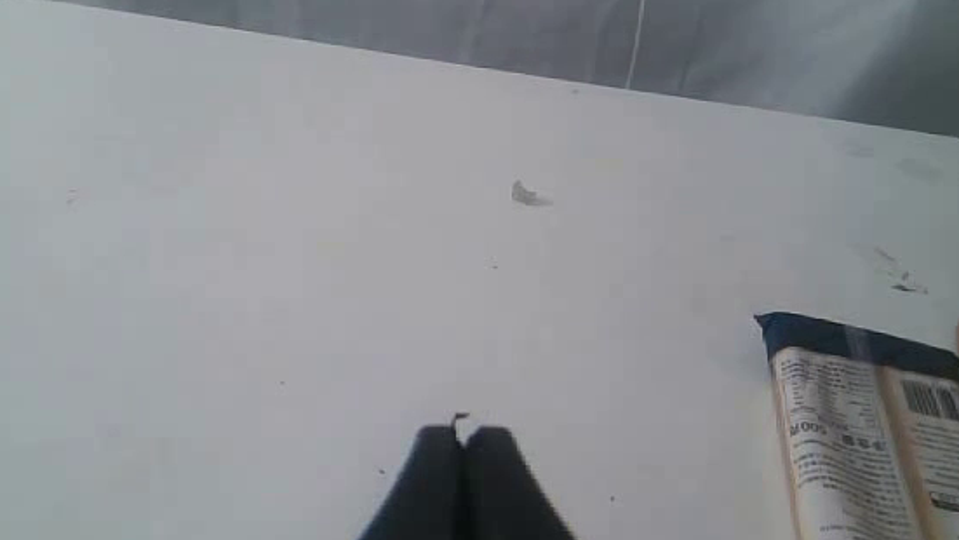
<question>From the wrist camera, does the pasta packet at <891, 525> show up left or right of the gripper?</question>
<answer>Right, I think.</answer>
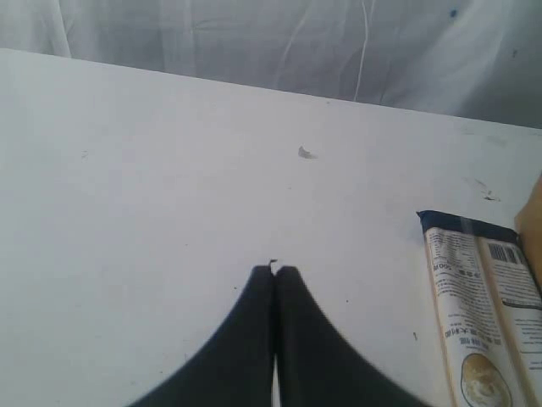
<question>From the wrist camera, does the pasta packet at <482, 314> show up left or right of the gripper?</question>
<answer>Right, I think.</answer>
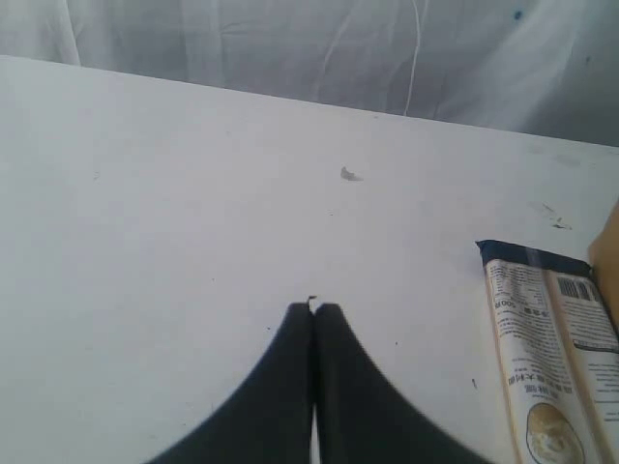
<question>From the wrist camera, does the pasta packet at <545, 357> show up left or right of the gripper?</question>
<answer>Right, I think.</answer>
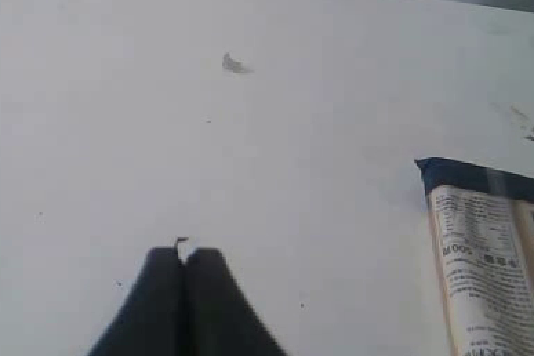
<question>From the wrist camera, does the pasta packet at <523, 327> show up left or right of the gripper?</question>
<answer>Right, I think.</answer>
